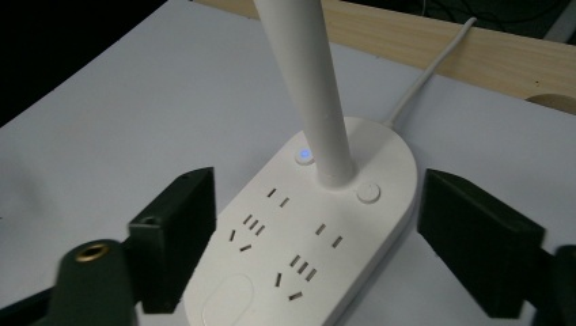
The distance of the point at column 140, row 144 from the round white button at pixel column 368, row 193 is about 254 millimeters.
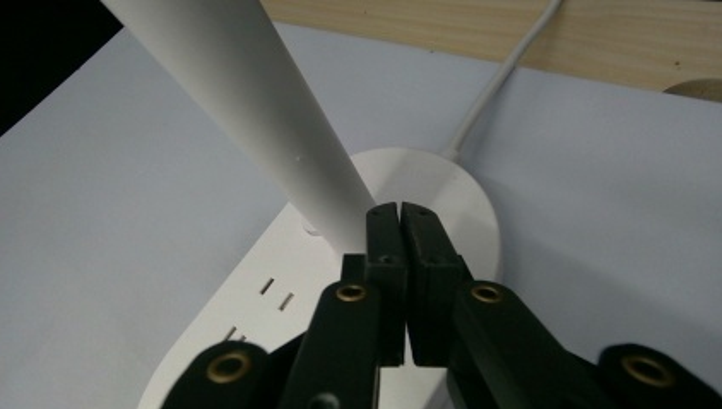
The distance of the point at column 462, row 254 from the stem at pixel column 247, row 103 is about 94 millimeters.
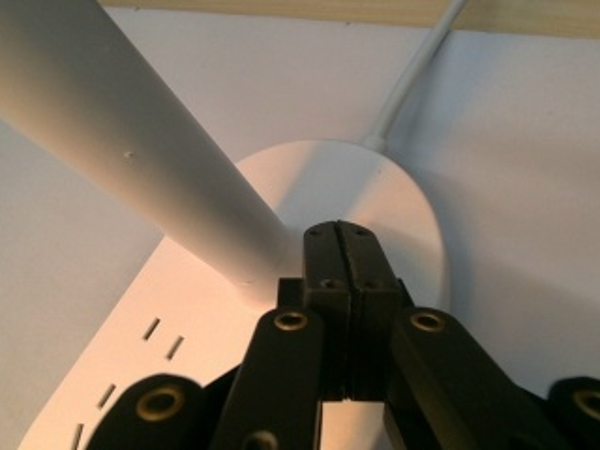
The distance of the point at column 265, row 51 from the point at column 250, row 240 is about 168 millimeters.
